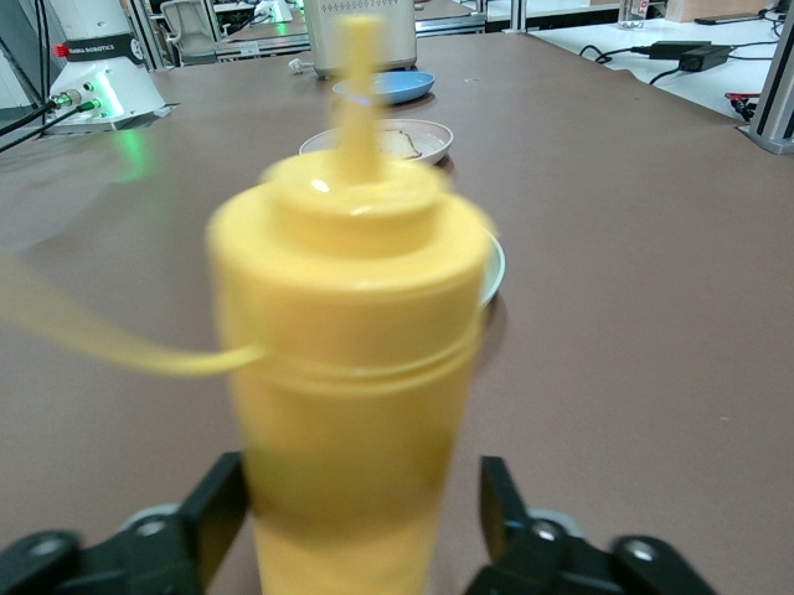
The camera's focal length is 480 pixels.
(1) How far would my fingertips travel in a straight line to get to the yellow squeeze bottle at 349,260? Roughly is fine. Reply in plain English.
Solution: Distance is 98 mm.
